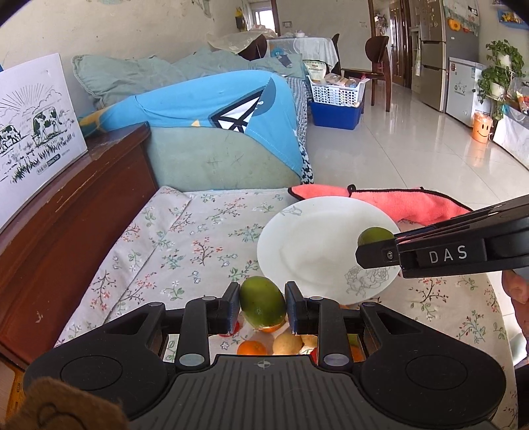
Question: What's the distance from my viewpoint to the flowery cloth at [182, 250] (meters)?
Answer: 0.380m or so.

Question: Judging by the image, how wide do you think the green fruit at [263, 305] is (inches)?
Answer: 1.0in wide.

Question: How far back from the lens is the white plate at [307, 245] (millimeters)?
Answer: Its depth is about 347mm.

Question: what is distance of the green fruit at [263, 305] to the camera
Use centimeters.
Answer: Roughly 13.4cm from the viewpoint.

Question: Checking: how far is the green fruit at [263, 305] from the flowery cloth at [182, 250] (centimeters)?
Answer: About 27.9cm, straight-line.

